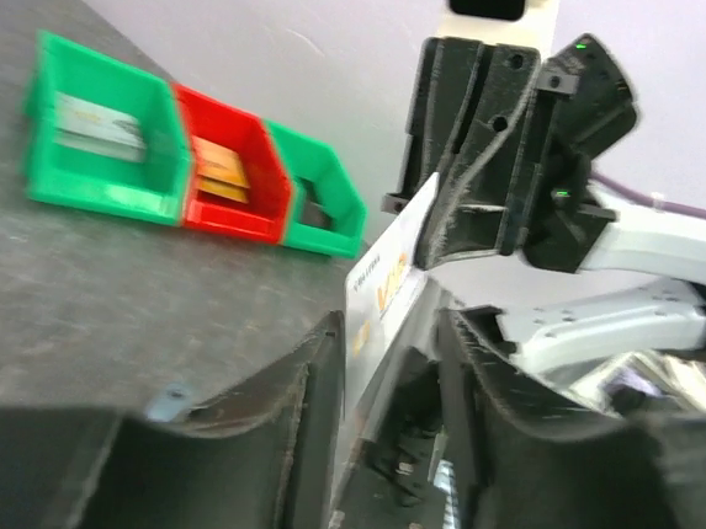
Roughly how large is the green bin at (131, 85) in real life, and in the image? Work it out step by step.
Physical span ≈ 16.2 cm
Edge pixels: (26, 113), (186, 143)
Apparent span = √((186 - 26)² + (143 - 113)²) = 163 px
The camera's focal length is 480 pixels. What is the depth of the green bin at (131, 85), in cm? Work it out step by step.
Distance = focal length · physical span / apparent span = 480 · 16.2 / 163 = 47.7 cm
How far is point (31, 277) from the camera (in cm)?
36.9
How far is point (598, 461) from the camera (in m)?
0.04
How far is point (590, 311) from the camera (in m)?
0.47
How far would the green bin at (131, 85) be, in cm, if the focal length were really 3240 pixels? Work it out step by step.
Distance = focal length · physical span / apparent span = 3240 · 16.2 / 163 = 322.0 cm
